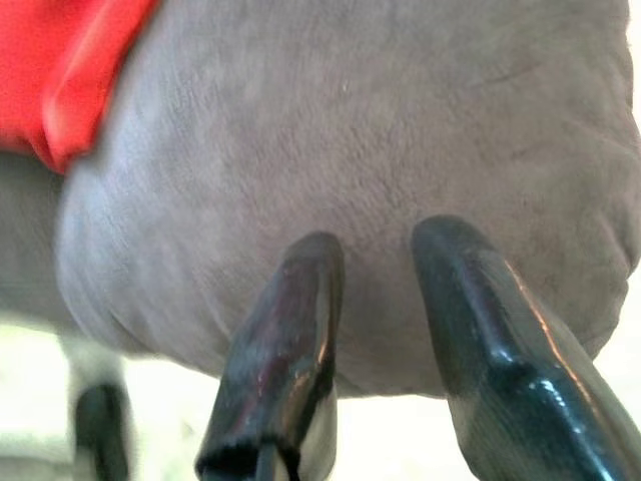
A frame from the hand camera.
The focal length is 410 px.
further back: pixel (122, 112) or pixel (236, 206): pixel (122, 112)
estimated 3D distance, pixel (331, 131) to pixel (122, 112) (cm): 10.4
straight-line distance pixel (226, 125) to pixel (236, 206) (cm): 3.2
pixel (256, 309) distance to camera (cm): 7.0
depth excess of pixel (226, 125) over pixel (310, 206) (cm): 2.0
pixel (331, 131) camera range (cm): 12.9
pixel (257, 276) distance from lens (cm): 12.9
